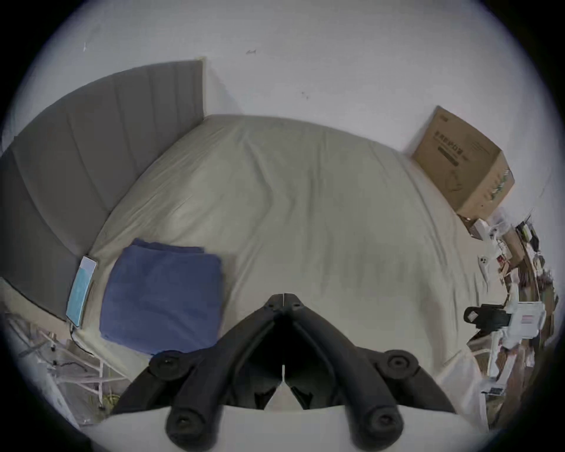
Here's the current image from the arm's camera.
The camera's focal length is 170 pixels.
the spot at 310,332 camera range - 0.066 m
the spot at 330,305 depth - 0.257 m
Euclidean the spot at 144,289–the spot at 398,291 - 0.490 m
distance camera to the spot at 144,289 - 0.209 m
